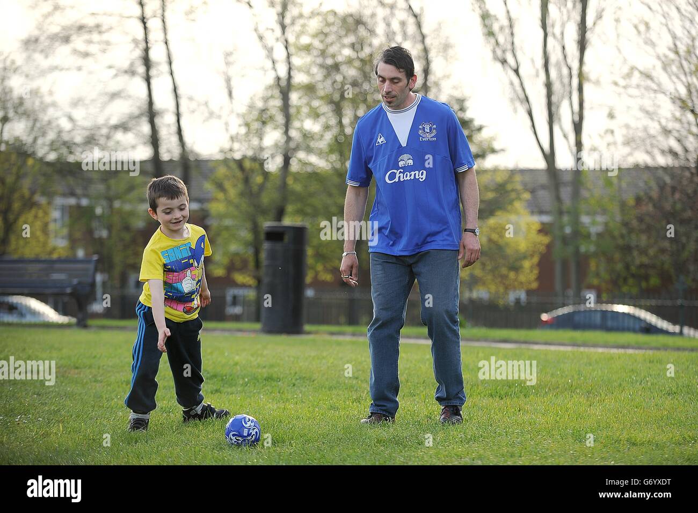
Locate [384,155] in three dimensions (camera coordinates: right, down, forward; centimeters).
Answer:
(23, -65, 509)

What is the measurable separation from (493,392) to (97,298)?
30.6 metres

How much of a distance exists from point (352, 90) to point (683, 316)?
12433mm

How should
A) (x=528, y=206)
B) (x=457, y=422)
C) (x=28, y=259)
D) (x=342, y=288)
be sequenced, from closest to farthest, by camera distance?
(x=457, y=422), (x=28, y=259), (x=342, y=288), (x=528, y=206)

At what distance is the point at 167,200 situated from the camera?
4.99 metres

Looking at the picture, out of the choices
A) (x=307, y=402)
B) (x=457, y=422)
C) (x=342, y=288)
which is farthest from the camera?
(x=342, y=288)

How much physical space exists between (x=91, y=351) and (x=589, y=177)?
1010 inches

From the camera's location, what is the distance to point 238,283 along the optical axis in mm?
45000

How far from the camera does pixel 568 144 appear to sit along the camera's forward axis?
28094 millimetres

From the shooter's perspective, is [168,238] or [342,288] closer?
[168,238]

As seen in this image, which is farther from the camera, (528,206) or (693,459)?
(528,206)

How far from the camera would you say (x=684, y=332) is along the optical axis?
64.4 ft

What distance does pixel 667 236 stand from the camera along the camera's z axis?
25.9 metres

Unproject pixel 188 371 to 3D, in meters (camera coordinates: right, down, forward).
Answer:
(-1.08, 0.78, 5.29)

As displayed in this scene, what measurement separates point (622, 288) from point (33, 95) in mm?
21850

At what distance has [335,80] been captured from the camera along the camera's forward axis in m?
25.9

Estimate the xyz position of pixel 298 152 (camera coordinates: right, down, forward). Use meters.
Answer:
(-1.71, -3.56, 26.75)

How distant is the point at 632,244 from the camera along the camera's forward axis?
1115 inches

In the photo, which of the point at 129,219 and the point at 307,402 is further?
the point at 129,219

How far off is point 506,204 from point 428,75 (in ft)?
16.9

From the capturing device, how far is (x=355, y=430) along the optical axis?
188 inches

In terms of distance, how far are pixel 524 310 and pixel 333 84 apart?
9.77m

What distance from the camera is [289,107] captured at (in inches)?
1036
